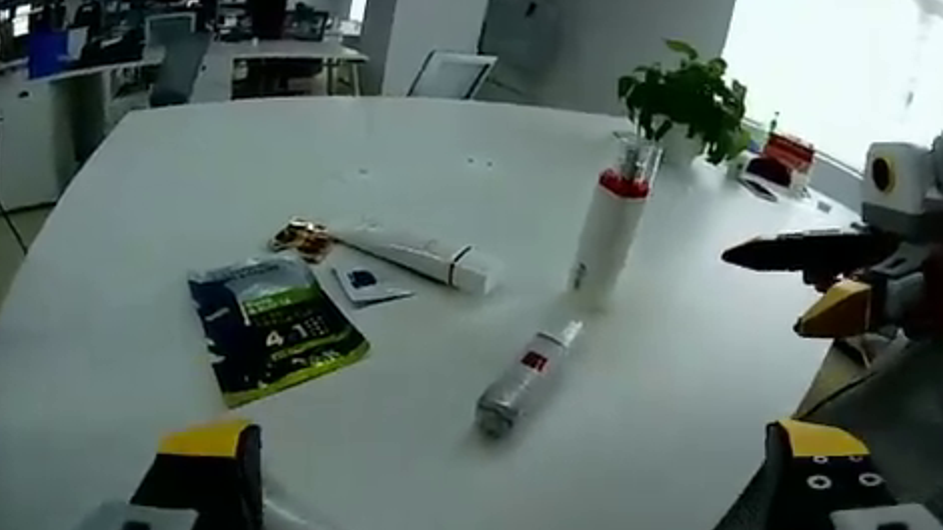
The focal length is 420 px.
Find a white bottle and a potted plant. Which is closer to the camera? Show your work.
White bottle: at (619, 199), depth ≈ 35.0 cm
Potted plant: at (687, 109), depth ≈ 97.8 cm
Depths: 35.0 < 97.8
Answer: white bottle
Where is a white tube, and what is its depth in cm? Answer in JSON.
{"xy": [463, 269], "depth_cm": 37.6}
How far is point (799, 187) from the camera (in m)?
1.283
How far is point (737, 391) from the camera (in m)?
0.328
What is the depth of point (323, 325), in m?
0.300
